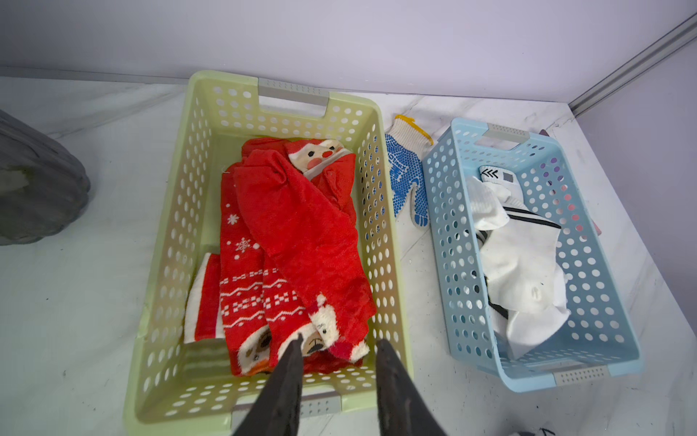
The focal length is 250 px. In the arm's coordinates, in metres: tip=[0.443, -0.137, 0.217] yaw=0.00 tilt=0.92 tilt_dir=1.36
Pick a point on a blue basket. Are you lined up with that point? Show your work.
Blue basket: at (591, 350)
Spot straight below the gripper: (296, 339)
Gap right in the picture ~ 0.378 m
Gap up in the picture ~ -0.015 m
Picture right, in the arm's axes = (cos(yaw), sin(yaw)) = (cos(0.00), sin(0.00)) = (1.000, 0.000)
Picture up, in the arm's axes = (-sin(yaw), cos(yaw)) = (0.000, 1.000)
Move = gap right * picture right + gap up * picture up = 0.378 * (1.000, 0.000) + (-0.015) * (0.000, 1.000) = (0.378, -0.015) m
Goal = tip + move = (0.443, -0.137) + (0.378, -0.015) = (0.821, -0.152) m
Length of the move = sqrt(0.378**2 + (-0.015)**2) = 0.378 m
Lined up (within 0.02 m)? 0.378 >= 0.02, so no
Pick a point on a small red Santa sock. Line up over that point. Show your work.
Small red Santa sock: at (306, 233)
Spot straight below the gripper: (296, 339)
Gap right in the picture ~ -0.004 m
Gap up in the picture ~ 0.090 m
Picture right, in the arm's axes = (cos(yaw), sin(yaw)) = (cos(0.00), sin(0.00)) = (1.000, 0.000)
Picture up, in the arm's axes = (-sin(yaw), cos(yaw)) = (0.000, 1.000)
Move = gap right * picture right + gap up * picture up = -0.004 * (1.000, 0.000) + 0.090 * (0.000, 1.000) = (-0.004, 0.090) m
Goal = tip + move = (0.443, -0.137) + (-0.004, 0.090) = (0.439, -0.047) m
Length of the move = sqrt((-0.004)**2 + 0.090**2) = 0.090 m
Already lined up (within 0.02 m)? 0.090 >= 0.02, so no
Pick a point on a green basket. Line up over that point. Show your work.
Green basket: at (185, 395)
Spot straight below the gripper: (296, 339)
Gap right in the picture ~ -0.090 m
Gap up in the picture ~ -0.037 m
Picture right, in the arm's axes = (cos(yaw), sin(yaw)) = (cos(0.00), sin(0.00)) = (1.000, 0.000)
Picture up, in the arm's axes = (-sin(yaw), cos(yaw)) = (0.000, 1.000)
Move = gap right * picture right + gap up * picture up = -0.090 * (1.000, 0.000) + (-0.037) * (0.000, 1.000) = (-0.090, -0.037) m
Goal = tip + move = (0.443, -0.137) + (-0.090, -0.037) = (0.353, -0.174) m
Length of the move = sqrt((-0.090)**2 + (-0.037)**2) = 0.097 m
Already lined up (within 0.02 m)? 0.097 >= 0.02, so no
